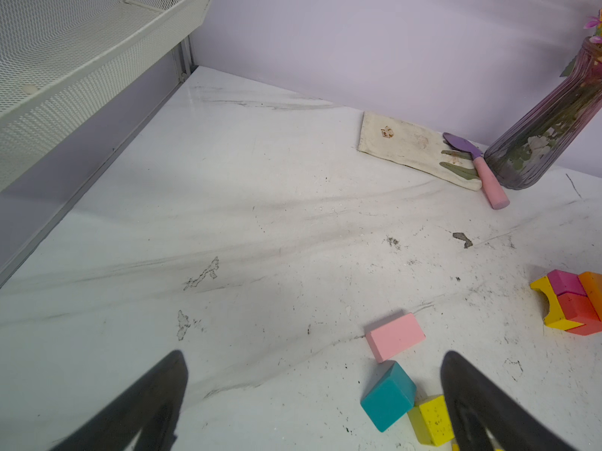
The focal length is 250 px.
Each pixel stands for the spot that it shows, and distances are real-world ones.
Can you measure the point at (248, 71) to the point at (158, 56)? 310 mm
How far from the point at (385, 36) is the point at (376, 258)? 388 mm
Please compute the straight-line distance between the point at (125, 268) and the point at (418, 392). 337 mm
